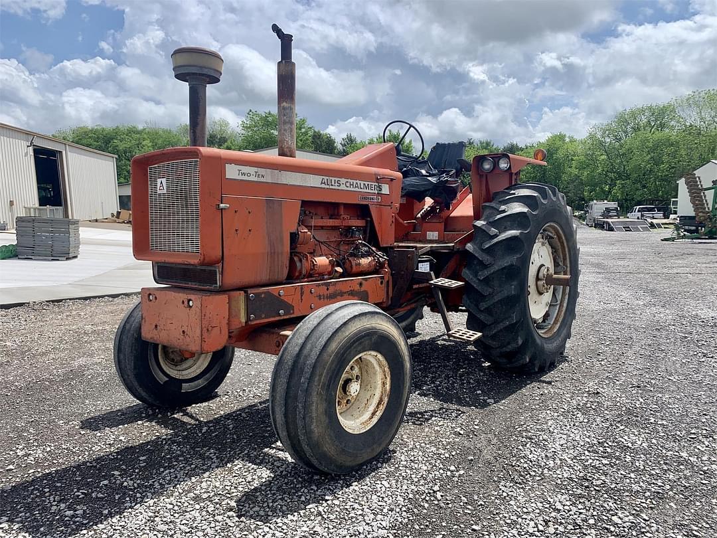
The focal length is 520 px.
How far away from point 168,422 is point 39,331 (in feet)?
12.2

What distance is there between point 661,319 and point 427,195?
383 cm

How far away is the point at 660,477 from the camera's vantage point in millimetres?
2898

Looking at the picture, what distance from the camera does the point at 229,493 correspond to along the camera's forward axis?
275cm

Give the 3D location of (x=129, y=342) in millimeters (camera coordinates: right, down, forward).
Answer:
(-1619, 519, 3699)

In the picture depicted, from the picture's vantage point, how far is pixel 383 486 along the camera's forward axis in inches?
111

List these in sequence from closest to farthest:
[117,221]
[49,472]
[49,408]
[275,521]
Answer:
[275,521], [49,472], [49,408], [117,221]

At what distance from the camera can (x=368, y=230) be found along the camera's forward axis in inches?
167

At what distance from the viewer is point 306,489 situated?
2.77 metres

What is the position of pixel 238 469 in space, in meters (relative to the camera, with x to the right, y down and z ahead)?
(-0.69, 1.15, 3.00)

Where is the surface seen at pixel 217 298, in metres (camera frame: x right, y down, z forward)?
(-0.84, 0.18, 3.11)

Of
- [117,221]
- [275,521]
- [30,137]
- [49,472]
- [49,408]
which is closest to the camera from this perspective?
[275,521]

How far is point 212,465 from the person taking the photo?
3061mm

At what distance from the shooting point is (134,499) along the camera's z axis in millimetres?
2701

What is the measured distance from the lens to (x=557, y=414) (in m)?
3.79

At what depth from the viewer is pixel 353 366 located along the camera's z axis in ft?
10.2

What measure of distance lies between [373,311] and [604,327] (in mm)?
4598

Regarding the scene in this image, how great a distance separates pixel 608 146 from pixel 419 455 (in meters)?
62.6

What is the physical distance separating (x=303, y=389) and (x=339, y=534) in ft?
2.28

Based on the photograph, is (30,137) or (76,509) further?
(30,137)

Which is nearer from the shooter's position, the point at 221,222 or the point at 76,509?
the point at 76,509

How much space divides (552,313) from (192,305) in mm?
3651
